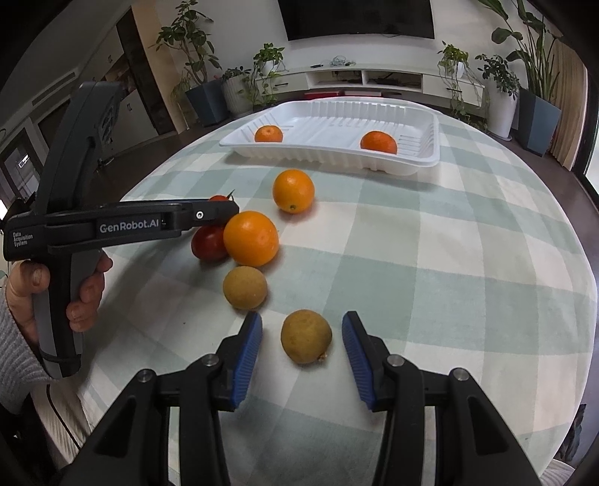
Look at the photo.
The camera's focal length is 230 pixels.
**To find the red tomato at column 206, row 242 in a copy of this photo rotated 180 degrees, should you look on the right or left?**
Right

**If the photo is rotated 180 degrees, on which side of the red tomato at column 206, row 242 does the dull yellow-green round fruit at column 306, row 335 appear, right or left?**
Left

